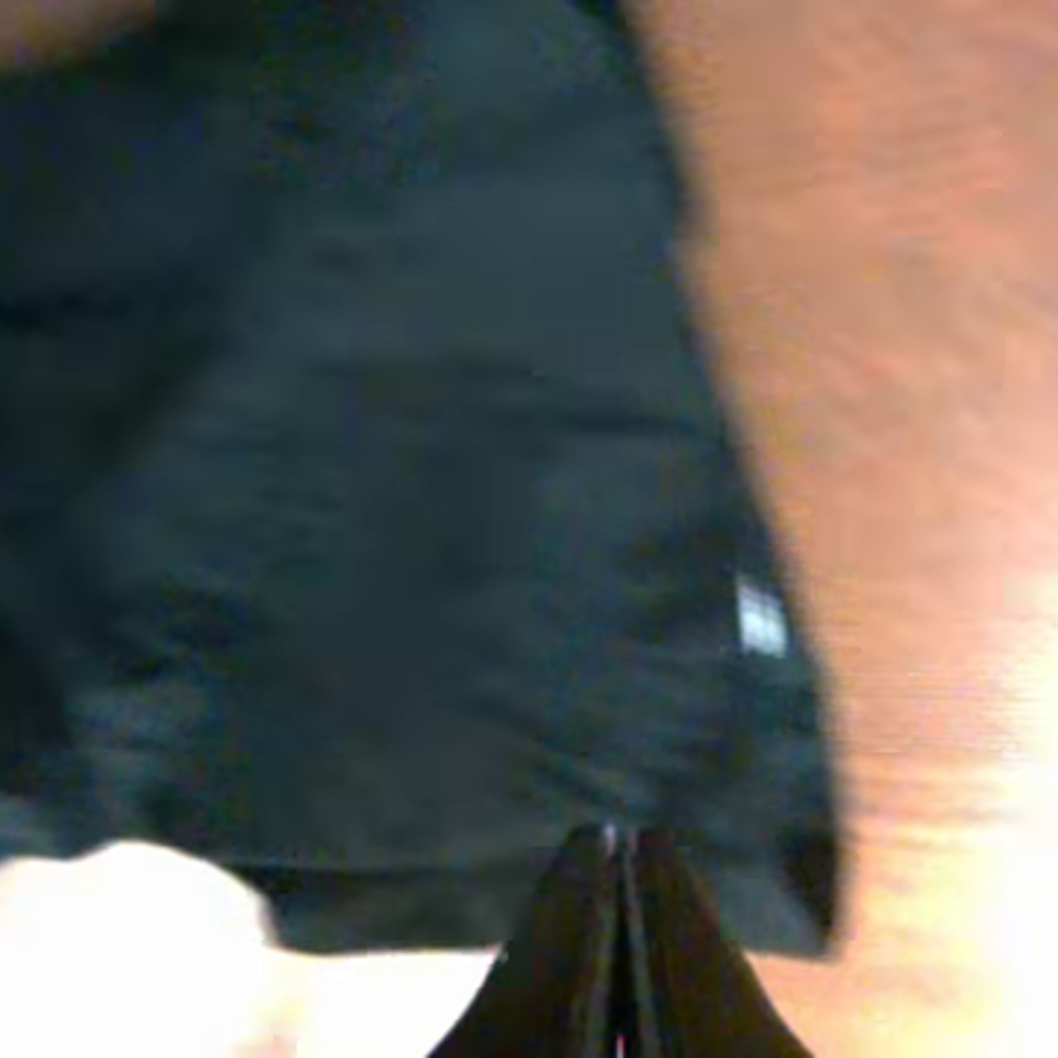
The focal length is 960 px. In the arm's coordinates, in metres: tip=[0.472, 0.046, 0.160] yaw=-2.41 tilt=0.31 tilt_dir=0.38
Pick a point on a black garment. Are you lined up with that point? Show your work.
Black garment: pixel (230, 548)
Spot straight below the gripper: (806, 464)
Error right in the image ~ -0.185 m
Error up in the image ~ -0.044 m
Image right, in the arm's axes = (cos(yaw), sin(yaw)) = (cos(-2.41), sin(-2.41)) = (-0.744, -0.668)
Image up, in the arm's axes = (-sin(yaw), cos(yaw)) = (0.668, -0.744)
Move = error right * image right + error up * image up = -0.185 * (-0.744, -0.668) + (-0.044) * (0.668, -0.744) = (0.108, 0.156) m
New position = tip + move = (0.472, 0.046) + (0.108, 0.156) = (0.580, 0.202) m
Length of the move = sqrt(0.108**2 + 0.156**2) = 0.190 m
Lined up (within 0.02 m)? 0.190 >= 0.02, so no
